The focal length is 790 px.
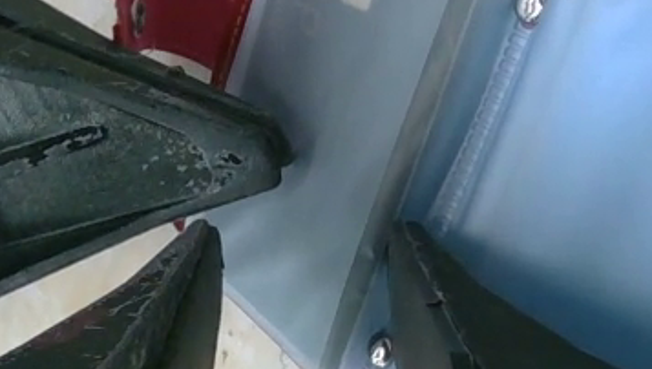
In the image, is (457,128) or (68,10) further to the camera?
(68,10)

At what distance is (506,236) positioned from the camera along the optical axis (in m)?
0.136

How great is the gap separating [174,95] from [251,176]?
0.022 meters

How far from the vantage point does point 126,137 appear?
15.6cm

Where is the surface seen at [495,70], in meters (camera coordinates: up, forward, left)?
(0.020, 0.139, -0.030)

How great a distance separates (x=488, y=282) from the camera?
13.9 cm

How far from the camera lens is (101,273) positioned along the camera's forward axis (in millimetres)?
249

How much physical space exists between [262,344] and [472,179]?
0.074 m

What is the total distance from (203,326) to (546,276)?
2.20 inches

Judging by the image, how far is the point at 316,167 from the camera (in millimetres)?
164

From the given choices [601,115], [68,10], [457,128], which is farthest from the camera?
[68,10]

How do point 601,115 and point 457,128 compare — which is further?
point 457,128

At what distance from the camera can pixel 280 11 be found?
0.172 meters

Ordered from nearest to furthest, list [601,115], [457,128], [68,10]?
[601,115] → [457,128] → [68,10]

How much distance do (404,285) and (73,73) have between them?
0.075m

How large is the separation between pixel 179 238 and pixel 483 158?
0.180 ft

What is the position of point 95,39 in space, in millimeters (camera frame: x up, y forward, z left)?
(30, 159, 47)

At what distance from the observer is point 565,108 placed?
0.129 meters

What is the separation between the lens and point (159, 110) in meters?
0.152

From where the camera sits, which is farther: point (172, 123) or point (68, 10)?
point (68, 10)

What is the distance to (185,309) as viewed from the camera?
104 mm

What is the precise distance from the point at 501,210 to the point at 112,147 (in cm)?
7.7

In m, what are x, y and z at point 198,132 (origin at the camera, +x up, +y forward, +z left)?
(0.010, 0.155, 0.025)
